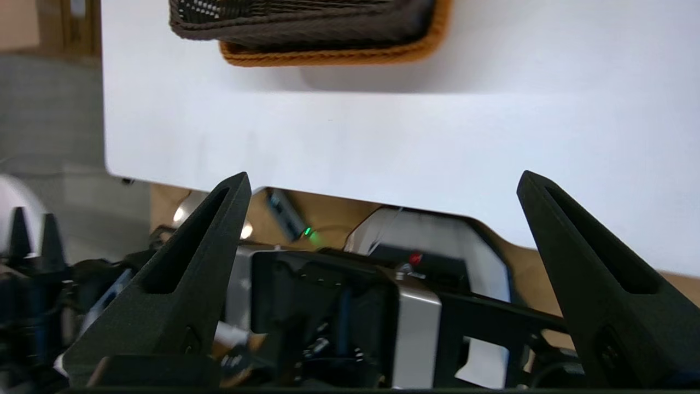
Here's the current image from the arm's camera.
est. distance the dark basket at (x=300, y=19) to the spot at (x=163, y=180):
0.471 m.
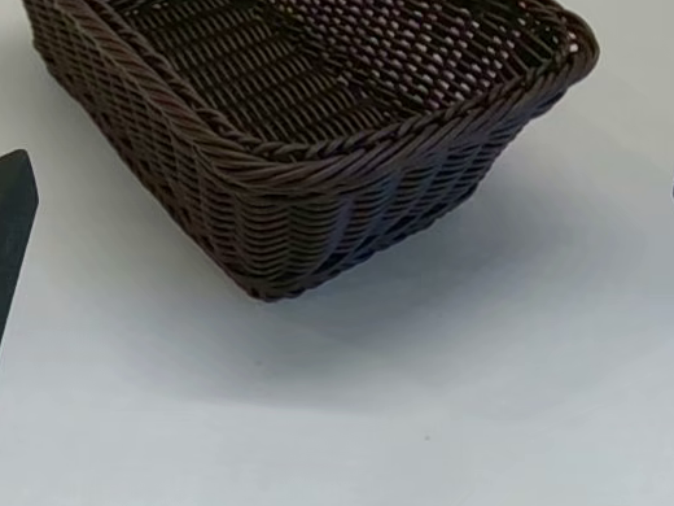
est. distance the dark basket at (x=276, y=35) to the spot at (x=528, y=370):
0.258 m.
